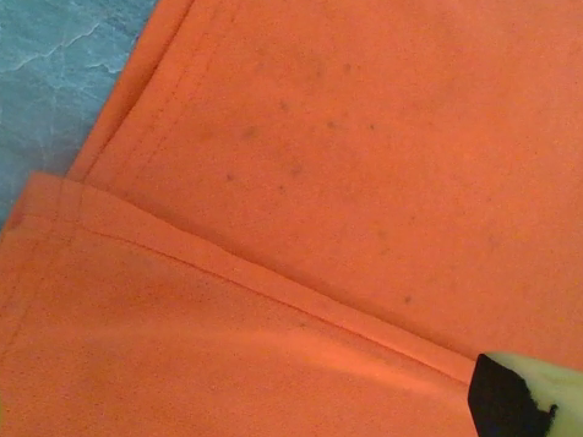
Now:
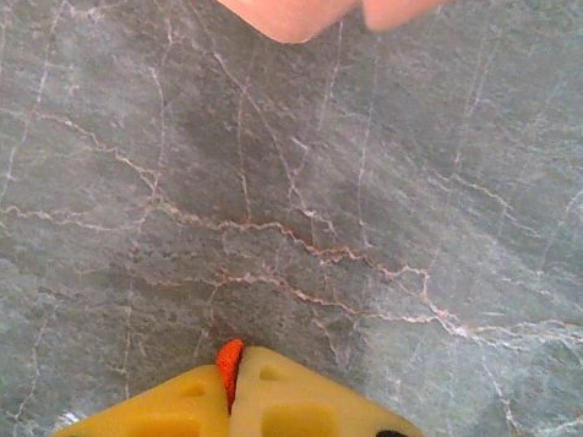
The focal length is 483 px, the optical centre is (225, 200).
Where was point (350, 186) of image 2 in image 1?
out of view
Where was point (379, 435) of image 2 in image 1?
on the gripper
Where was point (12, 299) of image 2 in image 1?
out of view
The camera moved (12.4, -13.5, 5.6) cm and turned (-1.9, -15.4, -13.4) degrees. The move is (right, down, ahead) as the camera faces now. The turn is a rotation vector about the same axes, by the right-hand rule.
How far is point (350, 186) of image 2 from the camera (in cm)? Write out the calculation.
Match in image 1: out of view, so can't triangulate
Estimated depth ≈ 9.1 cm
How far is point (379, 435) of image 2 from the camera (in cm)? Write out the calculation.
Match in image 1: it moves with the camera, so can't triangulate
Estimated depth ≈ 6.2 cm
